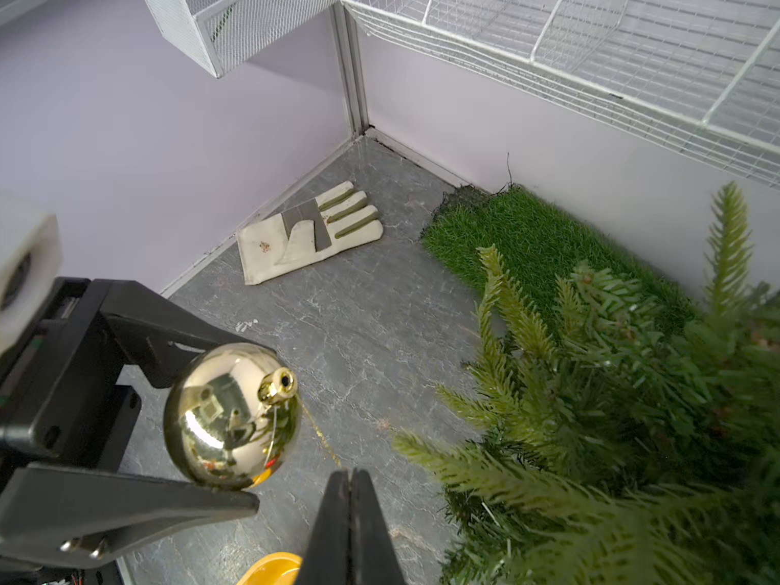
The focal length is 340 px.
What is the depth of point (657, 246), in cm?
42.7
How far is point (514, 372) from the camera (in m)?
0.225
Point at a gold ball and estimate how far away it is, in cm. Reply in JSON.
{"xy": [235, 403], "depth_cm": 13.5}
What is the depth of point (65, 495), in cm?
11.7
